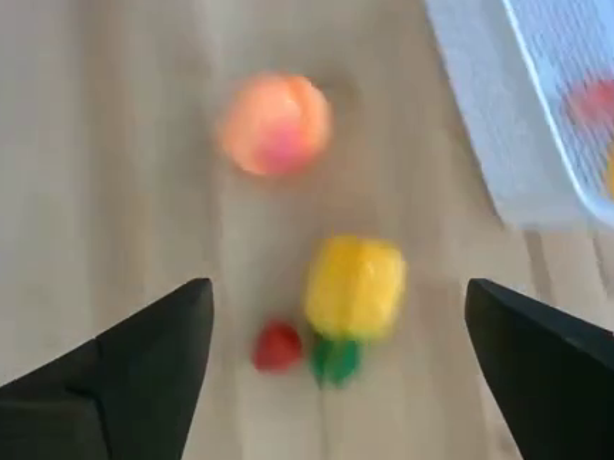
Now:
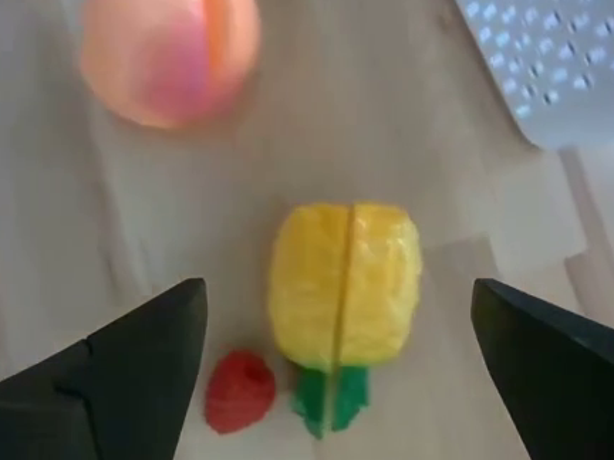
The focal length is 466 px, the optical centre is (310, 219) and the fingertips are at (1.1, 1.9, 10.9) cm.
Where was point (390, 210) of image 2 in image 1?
[389, 247]
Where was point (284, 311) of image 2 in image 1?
[314, 298]
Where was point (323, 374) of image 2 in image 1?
[332, 342]
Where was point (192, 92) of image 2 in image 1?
[284, 159]
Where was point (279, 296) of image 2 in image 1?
[312, 288]
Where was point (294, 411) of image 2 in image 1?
[310, 365]
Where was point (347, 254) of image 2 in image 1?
[357, 269]
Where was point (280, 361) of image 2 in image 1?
[306, 329]
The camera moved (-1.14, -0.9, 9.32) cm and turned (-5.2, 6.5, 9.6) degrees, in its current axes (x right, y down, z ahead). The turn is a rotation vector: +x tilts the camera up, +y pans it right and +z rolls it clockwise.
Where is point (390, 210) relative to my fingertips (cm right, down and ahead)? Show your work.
Same point in image 1: (389, 247)
Lens distortion: small
Without the rotation = (389, 247) rotated by (5.2, -6.5, -9.6) degrees = (336, 196)
Disparity in x = 336 - 390 = -54 px
Pixels from centre = 336 - 310 = 26 px
Depth = (focal length * move right - pixels from centre * move ahead) / disparity = (466 * (-1.14) - 26 * 9.32) / (-54) = (-531.24 - 242.32) / (-54) = -773.56 / (-54) = 14.3 cm
Right of the camera = (x - centre x) * depth / focal length = (390 - 310) * 14.3 / 466 = 2.5 cm
Down from the camera = (y - centre y) * depth / focal length = (210 - 219) * 14.3 / 466 = -0.3 cm
From the fingertips = (right, down, depth) - fingertips = (2.5, -0.3, 14.3) - (1.1, 1.9, 10.9) = (1.4, -2.2, 3.4) cm
Is that point where the fingertips would close? no
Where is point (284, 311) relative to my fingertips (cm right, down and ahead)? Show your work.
Same point in image 1: (314, 298)
Lens distortion: small
Without the rotation = (314, 298) rotated by (5.2, -6.5, -9.6) degrees = (271, 258)
Disparity in y = 258 - 311 = -53 px
Pixels from centre = 258 - 219 = 39 px
Depth = (focal length * move down - pixels from centre * move ahead) / disparity = (466 * (-0.9) - 39 * 9.32) / (-53) = (-419.4 - 363.48) / (-53) = -782.88 / (-53) = 14.8 cm
Right of the camera = (x - centre x) * depth / focal length = (284 - 310) * 14.8 / 466 = -0.8 cm
Down from the camera = (y - centre y) * depth / focal length = (311 - 219) * 14.8 / 466 = 2.9 cm
From the fingertips = (right, down, depth) - fingertips = (-0.8, 2.9, 14.8) - (1.1, 1.9, 10.9) = (-1.9, 1.0, 3.9) cm
Is that point where the fingertips would close? no
